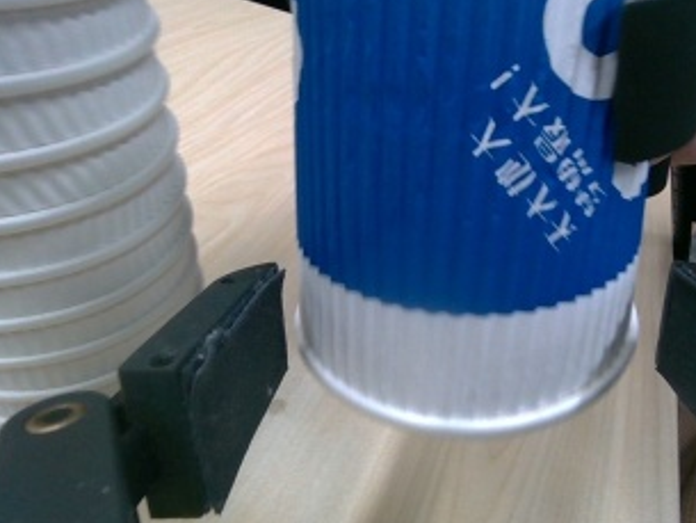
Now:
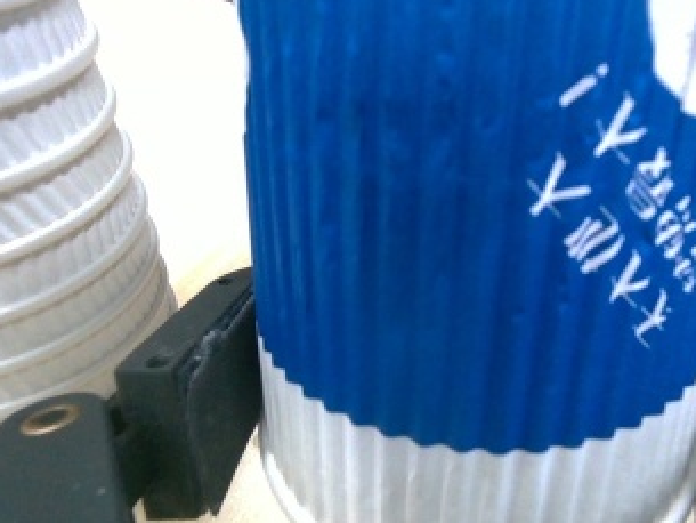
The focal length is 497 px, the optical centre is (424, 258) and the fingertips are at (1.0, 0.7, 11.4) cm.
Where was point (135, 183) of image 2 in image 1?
[177, 165]
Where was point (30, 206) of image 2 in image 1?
[80, 176]
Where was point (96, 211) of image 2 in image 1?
[139, 187]
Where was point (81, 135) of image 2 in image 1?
[133, 115]
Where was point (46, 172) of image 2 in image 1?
[98, 147]
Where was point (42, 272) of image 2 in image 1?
[84, 237]
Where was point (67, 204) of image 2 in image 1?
[113, 177]
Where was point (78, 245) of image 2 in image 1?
[118, 215]
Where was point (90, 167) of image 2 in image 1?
[136, 147]
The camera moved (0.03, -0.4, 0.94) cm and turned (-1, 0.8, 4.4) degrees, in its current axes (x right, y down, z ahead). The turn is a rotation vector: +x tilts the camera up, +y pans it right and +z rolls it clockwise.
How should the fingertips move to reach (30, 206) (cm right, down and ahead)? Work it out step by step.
Match in image 1: (80, 176)
Lens distortion: small
Without the rotation = (80, 176) rotated by (1, -0.8, -4.4) degrees = (63, 193)
Disparity in x = 63 − 30 = 33 px
Pixels from centre = 63 − 424 = -361 px
Depth = (focal length × move right − pixels from centre × move ahead) ÷ disparity = (497 × 0.03 − (-361) × 0.94) ÷ 33 = (14.91 − (-339.34)) ÷ 33 = 354.25 ÷ 33 = 10.7 cm
Right of the camera = (x − centre x) × depth ÷ focal length = (30 − 424) × 10.7 ÷ 497 = -8.5 cm
Down from the camera = (y − centre y) × depth ÷ focal length = (206 − 258) × 10.7 ÷ 497 = -1.1 cm
From the fingertips = (right, down, depth) − fingertips = (-8.5, -1.1, 10.7) − (1.0, 0.7, 11.4) = (-9.5, -1.8, -0.7) cm
Would the fingertips close on that exact spot? no
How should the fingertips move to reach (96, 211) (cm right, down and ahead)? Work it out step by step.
Match in image 1: (139, 187)
Lens distortion: small
Without the rotation = (139, 187) rotated by (1, -0.8, -4.4) degrees = (124, 200)
Disparity in x = 124 − 96 = 28 px
Pixels from centre = 124 − 424 = -300 px
Depth = (focal length × move right − pixels from centre × move ahead) ÷ disparity = (497 × 0.03 − (-300) × 0.94) ÷ 28 = (14.91 − (-282)) ÷ 28 = 296.91 ÷ 28 = 10.6 cm
Right of the camera = (x − centre x) × depth ÷ focal length = (96 − 424) × 10.6 ÷ 497 = -7.0 cm
Down from the camera = (y − centre y) × depth ÷ focal length = (211 − 258) × 10.6 ÷ 497 = -1.0 cm
From the fingertips = (right, down, depth) − fingertips = (-7.0, -1.0, 10.6) − (1.0, 0.7, 11.4) = (-8.0, -1.7, -0.8) cm
Would the fingertips close on that exact spot? no
